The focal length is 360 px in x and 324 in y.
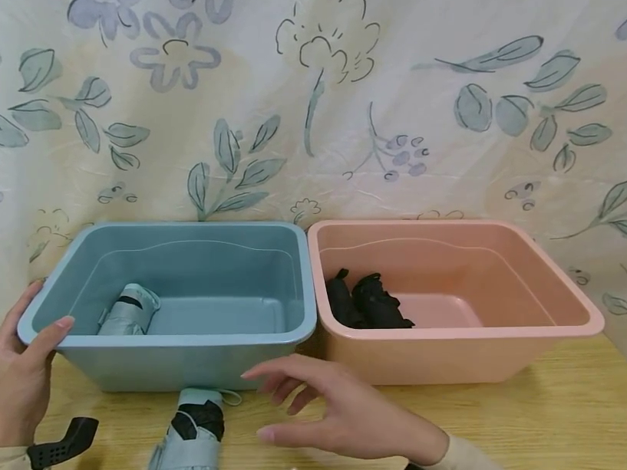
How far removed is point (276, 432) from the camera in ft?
0.966

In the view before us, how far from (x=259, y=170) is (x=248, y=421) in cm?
36.8

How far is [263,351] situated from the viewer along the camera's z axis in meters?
0.459

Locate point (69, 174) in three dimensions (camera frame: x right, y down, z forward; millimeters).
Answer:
(-331, -92, 464)

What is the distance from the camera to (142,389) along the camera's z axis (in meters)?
0.465

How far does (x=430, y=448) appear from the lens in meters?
0.279

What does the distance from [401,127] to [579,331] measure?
335 mm

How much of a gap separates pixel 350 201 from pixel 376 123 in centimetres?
13.6

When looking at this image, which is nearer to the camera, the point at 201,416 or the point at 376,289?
the point at 201,416

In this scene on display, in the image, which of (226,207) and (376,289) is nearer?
(226,207)

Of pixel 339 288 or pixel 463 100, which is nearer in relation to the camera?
pixel 463 100

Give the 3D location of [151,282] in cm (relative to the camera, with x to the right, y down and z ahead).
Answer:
(-27.6, 9.0, 58.6)

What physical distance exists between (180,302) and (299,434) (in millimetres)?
383

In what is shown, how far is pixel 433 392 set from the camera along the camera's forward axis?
506mm

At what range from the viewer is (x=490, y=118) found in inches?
19.21

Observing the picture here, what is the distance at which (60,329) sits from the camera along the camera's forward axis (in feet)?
1.120

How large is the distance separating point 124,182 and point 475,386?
1.922ft

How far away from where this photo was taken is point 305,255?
0.483m

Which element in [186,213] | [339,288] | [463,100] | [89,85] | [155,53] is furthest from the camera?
[339,288]

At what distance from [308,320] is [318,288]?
2.02 inches

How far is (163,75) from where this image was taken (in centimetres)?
38.5

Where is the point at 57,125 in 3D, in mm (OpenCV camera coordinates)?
(-321, -153, 429)

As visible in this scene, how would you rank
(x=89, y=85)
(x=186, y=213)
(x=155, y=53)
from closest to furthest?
(x=155, y=53) < (x=89, y=85) < (x=186, y=213)
